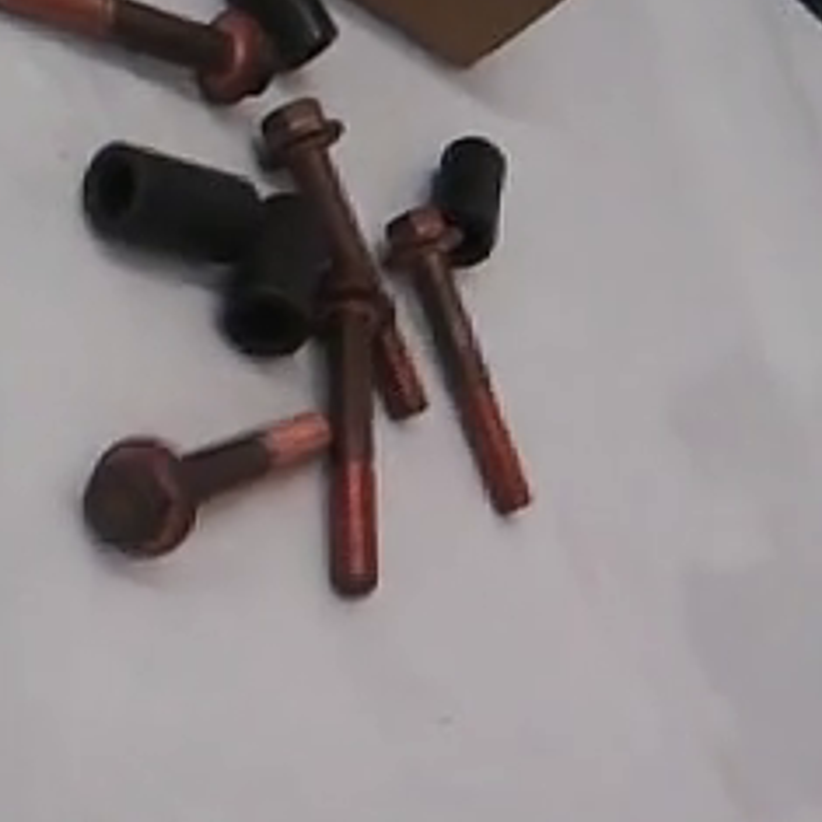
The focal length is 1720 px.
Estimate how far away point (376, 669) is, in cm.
33.8
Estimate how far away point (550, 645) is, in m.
0.391
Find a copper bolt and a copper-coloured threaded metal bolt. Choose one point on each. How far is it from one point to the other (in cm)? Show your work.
Copper bolt: at (424, 239), depth ≈ 40.3 cm
Copper-coloured threaded metal bolt: at (344, 309), depth ≈ 36.7 cm
Offset in the image plane ≈ 2.8 cm
Depth offset = 40.3 - 36.7 = 3.6 cm
Distance = √(offset in the image plane² + depth offset²) = √(2.8² + 3.6²) = 4.6 cm
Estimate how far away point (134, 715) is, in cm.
28.3
